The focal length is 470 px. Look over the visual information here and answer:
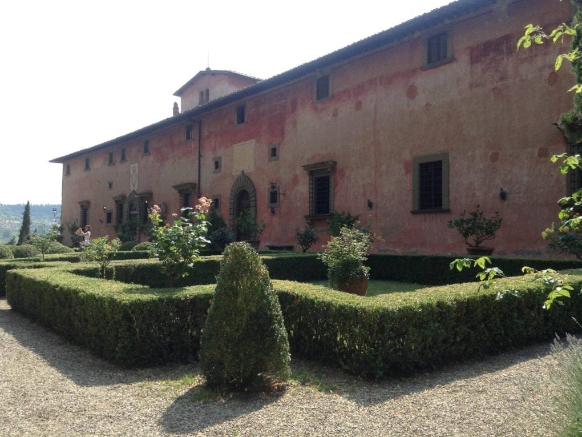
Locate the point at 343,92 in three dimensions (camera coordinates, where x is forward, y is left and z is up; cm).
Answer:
(1679, -188, 453)

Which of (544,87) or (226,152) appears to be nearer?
(544,87)

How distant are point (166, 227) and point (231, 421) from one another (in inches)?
162

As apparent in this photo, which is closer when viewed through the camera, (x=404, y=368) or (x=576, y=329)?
(x=404, y=368)

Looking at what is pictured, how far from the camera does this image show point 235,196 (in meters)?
21.8

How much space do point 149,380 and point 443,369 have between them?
3.12 metres

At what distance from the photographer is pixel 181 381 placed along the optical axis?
4755 mm

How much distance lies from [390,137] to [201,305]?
11134 mm

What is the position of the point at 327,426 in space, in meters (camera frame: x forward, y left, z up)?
(3.56, -0.28, -1.59)

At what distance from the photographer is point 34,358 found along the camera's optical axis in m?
5.69

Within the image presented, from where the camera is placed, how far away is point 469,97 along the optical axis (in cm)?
1318

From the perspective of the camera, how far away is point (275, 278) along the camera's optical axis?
12094mm

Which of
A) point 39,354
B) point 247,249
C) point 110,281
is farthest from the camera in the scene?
point 110,281

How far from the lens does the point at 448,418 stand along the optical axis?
367 cm

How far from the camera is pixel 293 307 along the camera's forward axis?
579cm

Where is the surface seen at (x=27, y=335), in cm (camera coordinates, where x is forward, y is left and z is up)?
(699, 396, -176)

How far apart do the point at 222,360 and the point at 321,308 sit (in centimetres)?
143

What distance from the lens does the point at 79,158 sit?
35.3 meters

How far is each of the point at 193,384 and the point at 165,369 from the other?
29.0 inches

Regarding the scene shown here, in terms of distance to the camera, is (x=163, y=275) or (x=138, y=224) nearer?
(x=163, y=275)

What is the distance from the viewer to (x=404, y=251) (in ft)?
47.7

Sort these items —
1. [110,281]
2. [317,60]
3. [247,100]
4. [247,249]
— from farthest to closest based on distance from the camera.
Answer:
[247,100] > [317,60] > [110,281] > [247,249]

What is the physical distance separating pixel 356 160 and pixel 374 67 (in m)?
3.18
